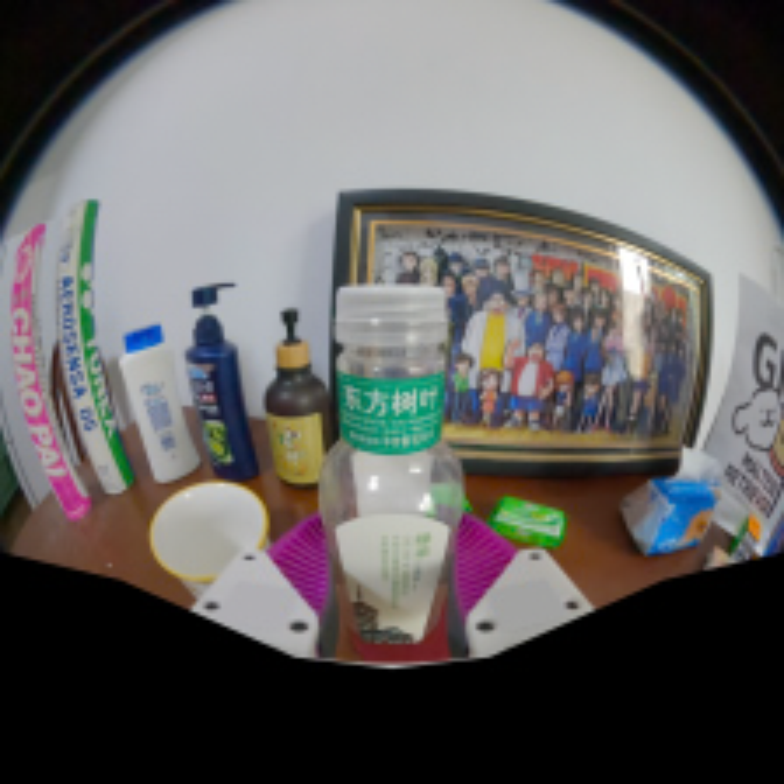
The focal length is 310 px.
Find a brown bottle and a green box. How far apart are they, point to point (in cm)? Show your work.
Brown bottle: at (299, 414), depth ≈ 29.5 cm
Green box: at (526, 519), depth ≈ 26.9 cm
Offset in the image plane ≈ 25.3 cm
Depth offset = 29.5 − 26.9 = 2.6 cm
Straight-line distance = √(offset in the image plane² + depth offset²) = √(25.3² + 2.6²) = 25.4 cm
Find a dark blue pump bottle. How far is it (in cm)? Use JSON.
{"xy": [218, 386], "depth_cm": 28.6}
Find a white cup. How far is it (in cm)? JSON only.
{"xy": [208, 530], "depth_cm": 19.3}
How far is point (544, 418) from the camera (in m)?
0.349
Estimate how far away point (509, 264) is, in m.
0.320
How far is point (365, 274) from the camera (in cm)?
33.8
